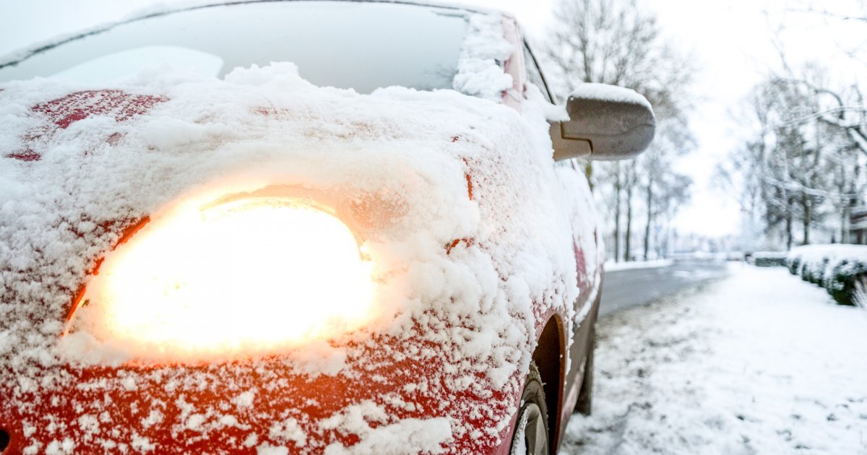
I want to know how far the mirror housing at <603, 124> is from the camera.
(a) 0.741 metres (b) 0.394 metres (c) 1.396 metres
(c)
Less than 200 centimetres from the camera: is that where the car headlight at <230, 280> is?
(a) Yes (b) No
(a)
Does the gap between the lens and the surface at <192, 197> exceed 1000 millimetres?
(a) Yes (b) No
(b)
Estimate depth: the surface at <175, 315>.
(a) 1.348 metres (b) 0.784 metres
(b)
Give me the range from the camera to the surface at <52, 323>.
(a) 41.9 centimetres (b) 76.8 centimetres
(b)
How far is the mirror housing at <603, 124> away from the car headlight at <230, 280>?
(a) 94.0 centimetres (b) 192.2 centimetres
(a)
